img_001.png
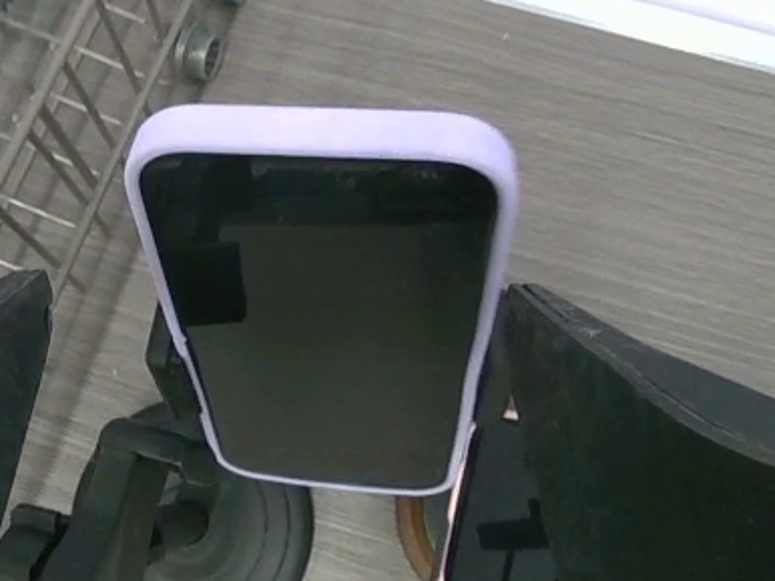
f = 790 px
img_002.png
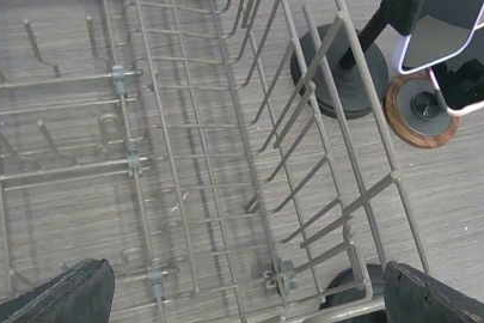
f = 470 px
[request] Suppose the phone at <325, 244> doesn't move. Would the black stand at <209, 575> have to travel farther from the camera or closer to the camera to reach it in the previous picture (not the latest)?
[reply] closer
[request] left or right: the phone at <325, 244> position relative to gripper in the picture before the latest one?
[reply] right
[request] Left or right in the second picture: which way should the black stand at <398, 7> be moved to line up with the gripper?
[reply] left
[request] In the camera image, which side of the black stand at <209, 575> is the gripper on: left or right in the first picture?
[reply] right
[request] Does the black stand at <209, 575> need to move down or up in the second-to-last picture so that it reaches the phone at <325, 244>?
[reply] up
